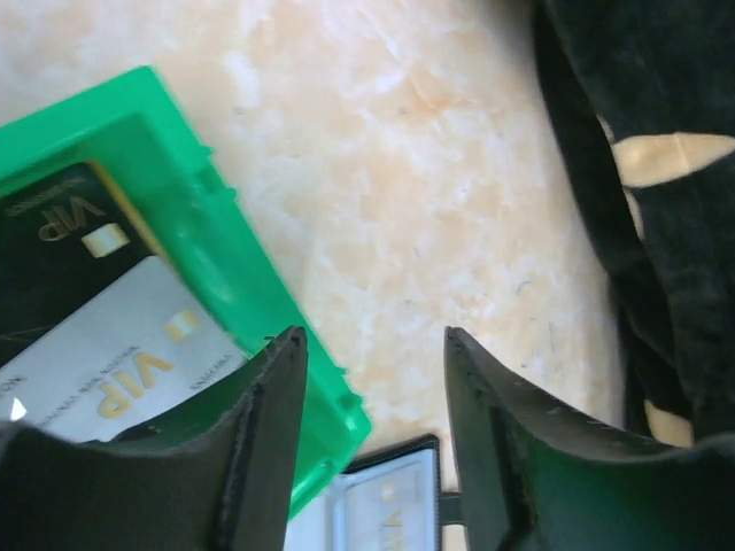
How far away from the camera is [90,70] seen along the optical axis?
19.6cm

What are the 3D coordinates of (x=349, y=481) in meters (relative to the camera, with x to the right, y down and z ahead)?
(-0.009, 0.109, 0.262)

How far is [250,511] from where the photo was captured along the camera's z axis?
8.4 centimetres

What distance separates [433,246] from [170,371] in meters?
0.175

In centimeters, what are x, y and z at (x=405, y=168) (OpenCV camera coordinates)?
(2.3, -6.3, 29.1)

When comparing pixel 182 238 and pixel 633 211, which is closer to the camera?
pixel 182 238

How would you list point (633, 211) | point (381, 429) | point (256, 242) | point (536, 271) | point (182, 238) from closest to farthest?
point (256, 242) → point (182, 238) → point (381, 429) → point (633, 211) → point (536, 271)

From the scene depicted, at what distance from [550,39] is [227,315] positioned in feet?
0.972

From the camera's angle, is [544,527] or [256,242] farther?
[256,242]

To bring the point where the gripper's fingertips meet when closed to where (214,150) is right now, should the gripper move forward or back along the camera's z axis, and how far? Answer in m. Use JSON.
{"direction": "forward", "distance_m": 0.076}

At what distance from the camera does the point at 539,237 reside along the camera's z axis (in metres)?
0.367

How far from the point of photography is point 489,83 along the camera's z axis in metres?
0.330

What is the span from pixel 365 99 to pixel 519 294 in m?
0.177

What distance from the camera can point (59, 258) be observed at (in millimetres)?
166

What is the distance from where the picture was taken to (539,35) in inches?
13.78

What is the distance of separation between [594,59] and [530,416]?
28.1 centimetres

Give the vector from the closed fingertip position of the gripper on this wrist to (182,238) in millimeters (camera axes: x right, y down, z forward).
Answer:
(-70, -33, 33)

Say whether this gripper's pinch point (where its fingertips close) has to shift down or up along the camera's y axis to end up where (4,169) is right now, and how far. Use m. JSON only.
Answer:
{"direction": "up", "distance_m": 0.045}

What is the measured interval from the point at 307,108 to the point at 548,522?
0.755ft

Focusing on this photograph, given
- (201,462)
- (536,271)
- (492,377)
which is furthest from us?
(536,271)

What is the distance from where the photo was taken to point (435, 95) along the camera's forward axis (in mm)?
303

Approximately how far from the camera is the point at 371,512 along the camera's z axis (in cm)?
27.0

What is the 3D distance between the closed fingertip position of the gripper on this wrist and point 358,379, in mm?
133

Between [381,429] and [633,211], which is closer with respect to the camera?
[381,429]

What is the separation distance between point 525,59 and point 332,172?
0.619 ft

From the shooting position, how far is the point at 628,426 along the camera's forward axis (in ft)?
1.469

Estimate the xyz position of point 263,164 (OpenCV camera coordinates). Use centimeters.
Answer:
(-5.0, -5.3, 23.9)
